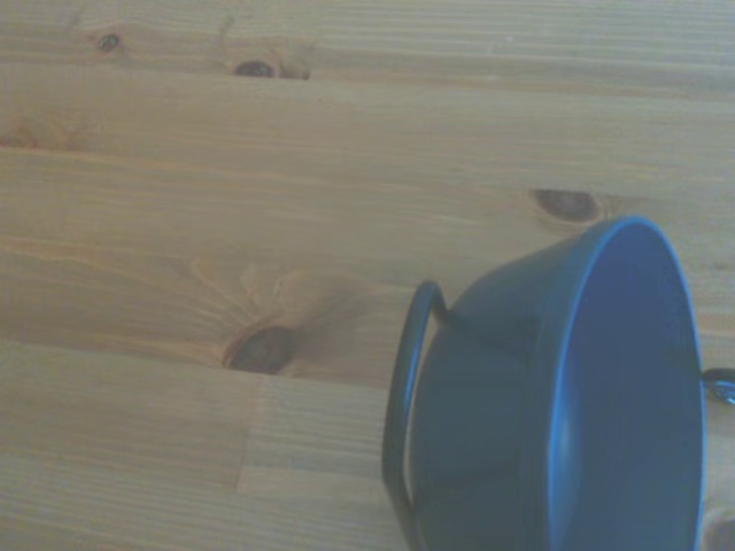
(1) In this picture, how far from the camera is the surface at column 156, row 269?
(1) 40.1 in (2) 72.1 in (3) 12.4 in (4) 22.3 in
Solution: 3
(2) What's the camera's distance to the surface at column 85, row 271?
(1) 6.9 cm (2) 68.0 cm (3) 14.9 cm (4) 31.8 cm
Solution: 4
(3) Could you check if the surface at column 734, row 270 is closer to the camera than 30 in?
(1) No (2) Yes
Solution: 2
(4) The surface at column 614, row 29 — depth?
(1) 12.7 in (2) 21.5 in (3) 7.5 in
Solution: 1
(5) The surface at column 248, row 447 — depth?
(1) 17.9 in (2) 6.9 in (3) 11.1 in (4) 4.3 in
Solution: 3
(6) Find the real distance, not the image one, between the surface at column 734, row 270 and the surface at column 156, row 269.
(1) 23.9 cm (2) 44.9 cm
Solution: 1
